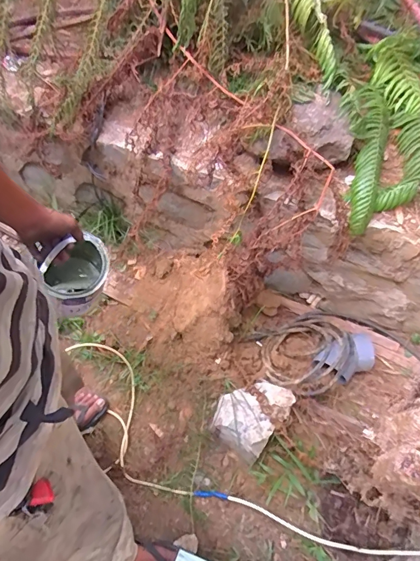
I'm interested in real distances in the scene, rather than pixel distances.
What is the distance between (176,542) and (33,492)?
75.6cm

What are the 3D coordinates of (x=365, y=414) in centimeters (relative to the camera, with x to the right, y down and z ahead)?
(47.8, 41.1, 125.6)

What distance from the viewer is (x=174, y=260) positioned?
1488 millimetres

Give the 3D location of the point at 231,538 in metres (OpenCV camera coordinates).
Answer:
(0.058, 0.696, 1.106)

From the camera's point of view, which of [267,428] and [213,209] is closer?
[267,428]

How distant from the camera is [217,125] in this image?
4.106 ft

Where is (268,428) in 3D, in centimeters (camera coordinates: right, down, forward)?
(16.2, 40.9, 113.0)

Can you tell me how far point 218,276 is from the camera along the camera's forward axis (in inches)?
50.34

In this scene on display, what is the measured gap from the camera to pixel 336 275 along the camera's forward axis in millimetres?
1275

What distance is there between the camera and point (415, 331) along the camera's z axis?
4.334 ft

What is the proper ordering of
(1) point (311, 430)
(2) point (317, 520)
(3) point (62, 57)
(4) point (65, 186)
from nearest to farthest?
(2) point (317, 520) → (1) point (311, 430) → (3) point (62, 57) → (4) point (65, 186)

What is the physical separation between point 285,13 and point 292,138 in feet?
1.256

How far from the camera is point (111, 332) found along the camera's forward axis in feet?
4.533

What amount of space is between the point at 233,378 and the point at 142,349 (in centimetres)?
31.3

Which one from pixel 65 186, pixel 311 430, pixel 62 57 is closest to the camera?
pixel 311 430

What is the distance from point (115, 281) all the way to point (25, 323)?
41.31 inches

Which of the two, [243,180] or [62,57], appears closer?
[243,180]

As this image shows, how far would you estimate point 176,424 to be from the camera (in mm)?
1257

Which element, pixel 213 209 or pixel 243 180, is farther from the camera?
pixel 213 209

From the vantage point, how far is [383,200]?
3.552 ft

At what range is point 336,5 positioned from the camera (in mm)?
1223

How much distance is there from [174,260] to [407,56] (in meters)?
0.982

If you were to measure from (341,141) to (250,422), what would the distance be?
2.628ft
